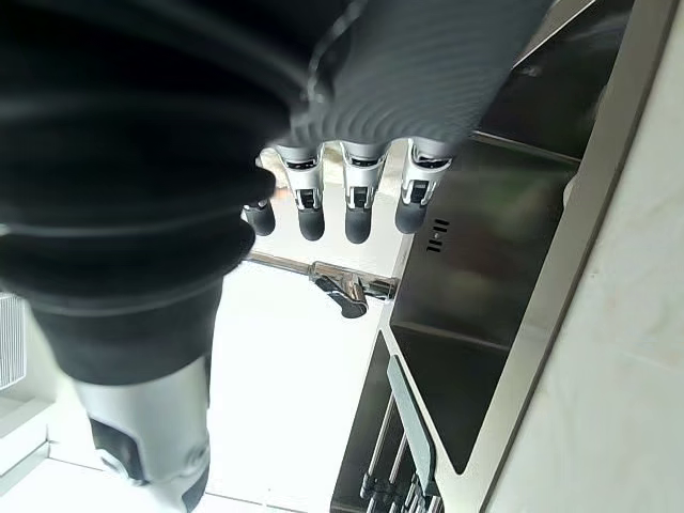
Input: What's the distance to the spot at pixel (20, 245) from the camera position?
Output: about 1.8 inches
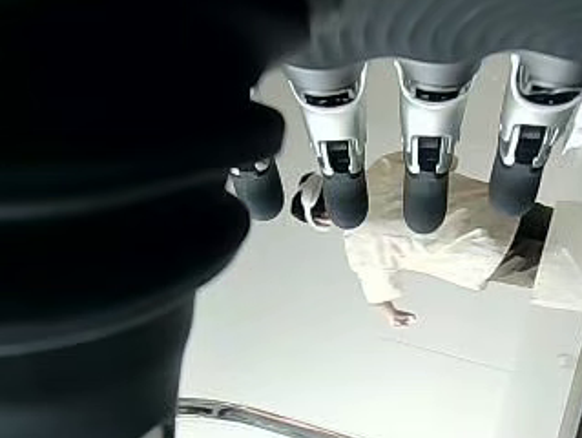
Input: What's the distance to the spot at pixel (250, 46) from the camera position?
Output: about 2.6 inches
